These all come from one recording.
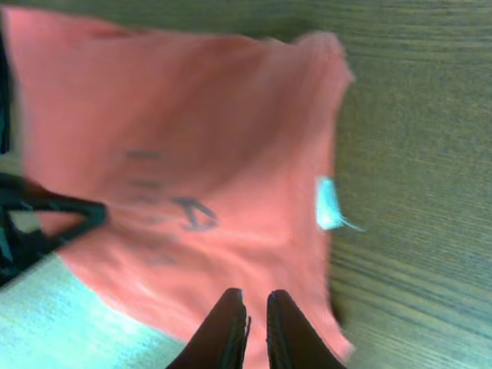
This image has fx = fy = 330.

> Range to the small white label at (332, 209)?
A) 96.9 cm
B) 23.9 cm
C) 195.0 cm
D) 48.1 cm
B)
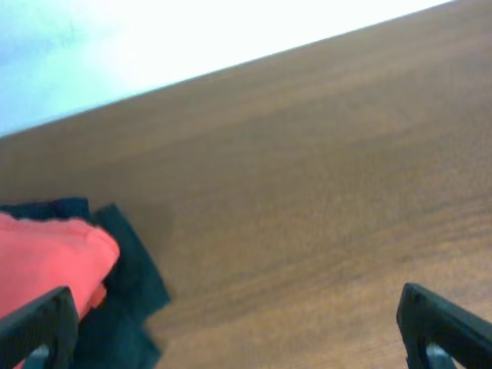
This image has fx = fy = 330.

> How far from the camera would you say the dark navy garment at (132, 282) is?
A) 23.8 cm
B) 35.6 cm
B)
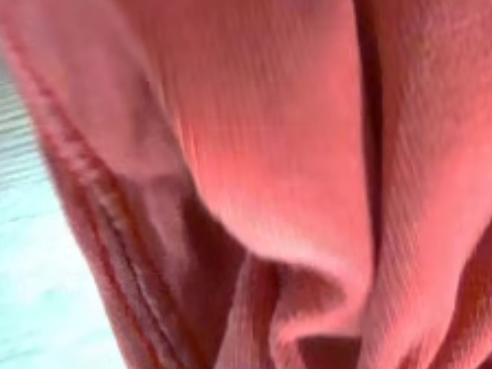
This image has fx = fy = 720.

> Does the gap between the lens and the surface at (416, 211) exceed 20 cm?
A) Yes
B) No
B)
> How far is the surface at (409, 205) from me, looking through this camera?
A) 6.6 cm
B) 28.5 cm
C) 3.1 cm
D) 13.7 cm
D)
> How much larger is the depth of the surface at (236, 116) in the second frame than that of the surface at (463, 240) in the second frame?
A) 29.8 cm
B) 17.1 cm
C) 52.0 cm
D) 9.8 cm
B)
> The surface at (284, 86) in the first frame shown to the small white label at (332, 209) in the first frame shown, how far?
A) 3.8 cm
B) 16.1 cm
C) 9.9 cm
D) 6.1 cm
C)
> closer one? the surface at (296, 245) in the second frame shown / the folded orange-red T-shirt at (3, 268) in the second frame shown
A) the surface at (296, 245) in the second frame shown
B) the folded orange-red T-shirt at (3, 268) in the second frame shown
B)
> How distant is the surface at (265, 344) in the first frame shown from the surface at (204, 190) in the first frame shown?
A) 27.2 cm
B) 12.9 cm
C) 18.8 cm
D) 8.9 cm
B)
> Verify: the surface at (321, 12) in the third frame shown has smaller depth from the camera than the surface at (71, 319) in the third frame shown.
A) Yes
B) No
A)
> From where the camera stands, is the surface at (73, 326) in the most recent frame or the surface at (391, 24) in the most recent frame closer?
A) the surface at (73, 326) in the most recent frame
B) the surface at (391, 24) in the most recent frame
B)
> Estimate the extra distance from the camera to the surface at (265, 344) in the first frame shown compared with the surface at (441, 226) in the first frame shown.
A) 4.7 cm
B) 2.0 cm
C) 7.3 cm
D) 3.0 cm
A)
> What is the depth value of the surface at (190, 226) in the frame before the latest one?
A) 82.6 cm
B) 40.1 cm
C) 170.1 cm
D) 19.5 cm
B)
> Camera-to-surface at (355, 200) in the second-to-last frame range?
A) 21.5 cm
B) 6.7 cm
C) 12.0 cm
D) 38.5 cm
D)
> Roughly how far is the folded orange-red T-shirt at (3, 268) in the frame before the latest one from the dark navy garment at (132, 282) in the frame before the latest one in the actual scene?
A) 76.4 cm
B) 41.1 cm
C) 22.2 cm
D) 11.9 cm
D)
